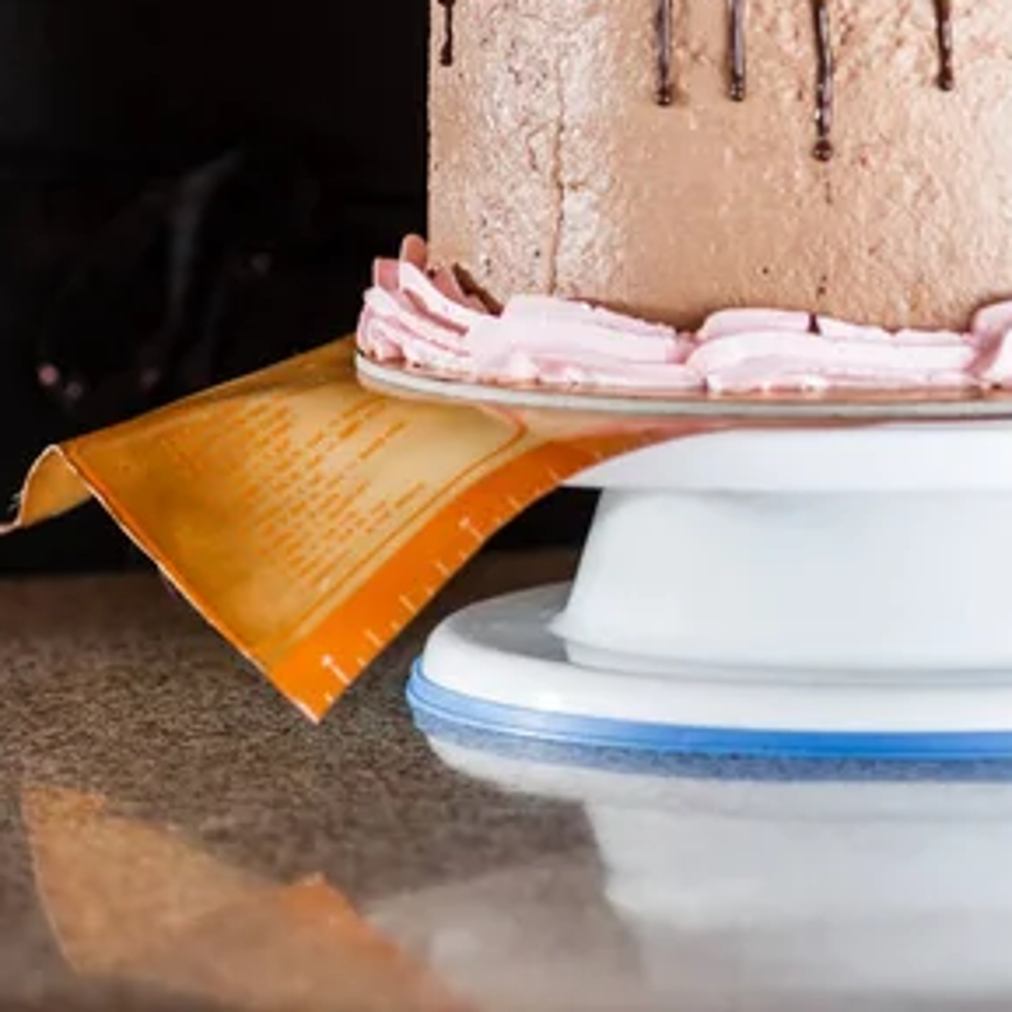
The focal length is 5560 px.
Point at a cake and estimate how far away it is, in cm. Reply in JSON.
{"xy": [898, 47], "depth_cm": 122.7}
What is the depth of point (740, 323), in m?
1.220
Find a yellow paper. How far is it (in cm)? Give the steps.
Position in the image: (309, 509)
Edge pixels: (15, 516), (639, 439)
Apparent span = √((639 - 15)² + (516 - 439)²) = 629 px
Physical span ≈ 13.7 cm
Distance = focal length · physical span / apparent span = 5560 · 13.7 / 629 = 121.1 cm
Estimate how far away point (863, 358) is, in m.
1.211
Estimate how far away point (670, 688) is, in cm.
122.0
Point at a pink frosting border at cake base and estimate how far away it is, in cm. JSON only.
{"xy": [873, 355], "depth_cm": 121.1}
